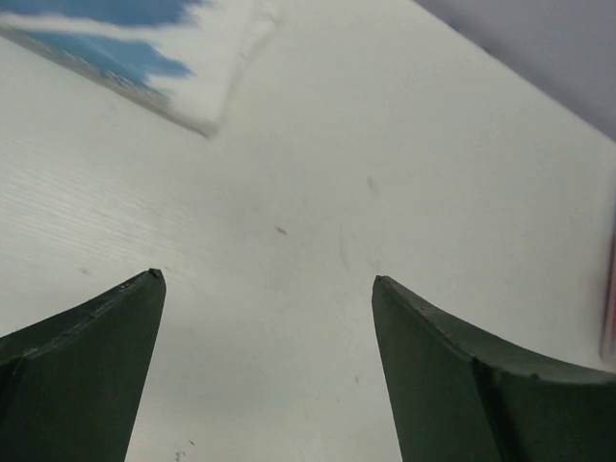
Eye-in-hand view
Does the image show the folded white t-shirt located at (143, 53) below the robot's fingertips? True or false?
False
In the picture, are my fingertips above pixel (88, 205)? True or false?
False
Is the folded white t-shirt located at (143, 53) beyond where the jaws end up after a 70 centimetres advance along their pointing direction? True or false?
False
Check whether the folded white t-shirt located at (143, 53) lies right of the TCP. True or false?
False
